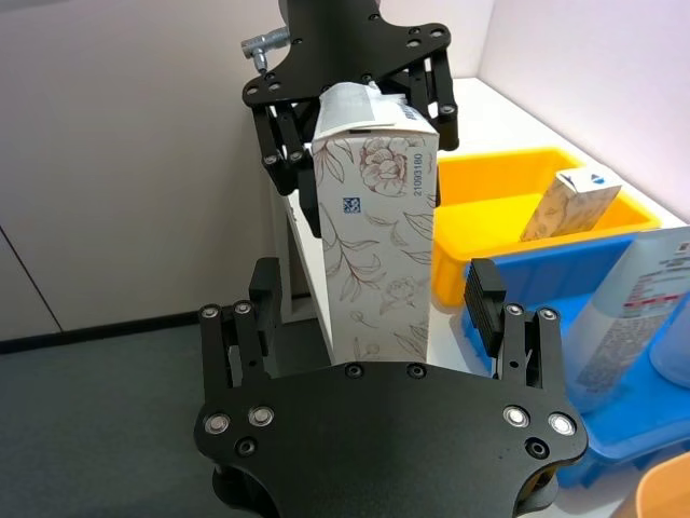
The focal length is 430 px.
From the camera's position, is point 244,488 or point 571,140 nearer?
point 244,488

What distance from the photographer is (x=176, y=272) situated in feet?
3.78

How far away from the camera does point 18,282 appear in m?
1.07

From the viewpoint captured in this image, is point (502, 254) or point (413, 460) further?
point (502, 254)

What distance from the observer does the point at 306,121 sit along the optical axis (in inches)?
7.67

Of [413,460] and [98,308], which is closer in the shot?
[413,460]

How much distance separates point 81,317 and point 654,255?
1.34m

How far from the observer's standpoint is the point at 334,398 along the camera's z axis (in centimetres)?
12.4

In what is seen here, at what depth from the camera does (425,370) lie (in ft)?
0.43

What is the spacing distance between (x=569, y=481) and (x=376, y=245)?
0.28m

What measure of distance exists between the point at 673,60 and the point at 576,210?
0.28 meters

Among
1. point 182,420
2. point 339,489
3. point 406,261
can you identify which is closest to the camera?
point 339,489

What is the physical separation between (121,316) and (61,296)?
6.27 inches

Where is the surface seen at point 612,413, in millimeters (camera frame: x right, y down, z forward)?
(231, 137, 365)

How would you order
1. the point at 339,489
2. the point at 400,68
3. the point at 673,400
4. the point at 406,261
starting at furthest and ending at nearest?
the point at 673,400 > the point at 400,68 > the point at 406,261 > the point at 339,489

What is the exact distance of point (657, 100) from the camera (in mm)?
558

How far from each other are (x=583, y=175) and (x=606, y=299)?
206 millimetres

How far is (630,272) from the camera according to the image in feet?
0.83

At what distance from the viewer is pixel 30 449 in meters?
1.04

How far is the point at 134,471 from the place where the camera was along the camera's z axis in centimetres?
98.6

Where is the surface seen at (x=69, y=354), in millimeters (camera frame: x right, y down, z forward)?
(-832, 292, 1256)

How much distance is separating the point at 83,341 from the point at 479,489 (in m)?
1.47

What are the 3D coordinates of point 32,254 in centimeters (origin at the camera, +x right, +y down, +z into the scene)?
(-76.9, -0.7, 102.5)
